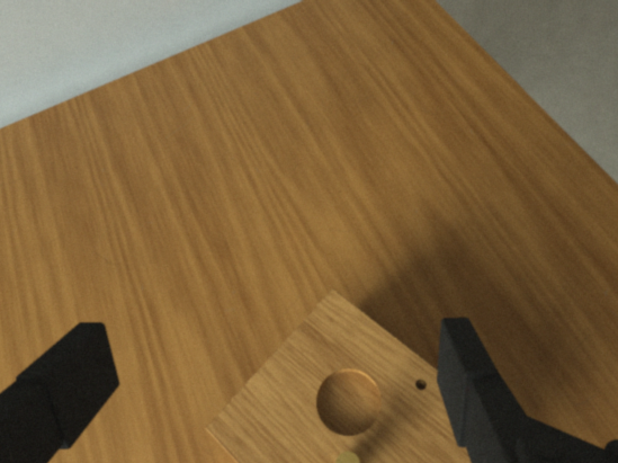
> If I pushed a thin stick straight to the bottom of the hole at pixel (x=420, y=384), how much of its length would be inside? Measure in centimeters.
1.2
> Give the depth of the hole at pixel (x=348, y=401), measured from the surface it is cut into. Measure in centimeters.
0.8
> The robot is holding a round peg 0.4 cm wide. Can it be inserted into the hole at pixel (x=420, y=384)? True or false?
True.
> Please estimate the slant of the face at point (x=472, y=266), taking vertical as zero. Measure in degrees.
90
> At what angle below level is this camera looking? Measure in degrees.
59
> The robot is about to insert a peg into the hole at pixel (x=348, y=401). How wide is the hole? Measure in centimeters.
3.8
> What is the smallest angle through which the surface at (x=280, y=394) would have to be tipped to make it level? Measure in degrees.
0
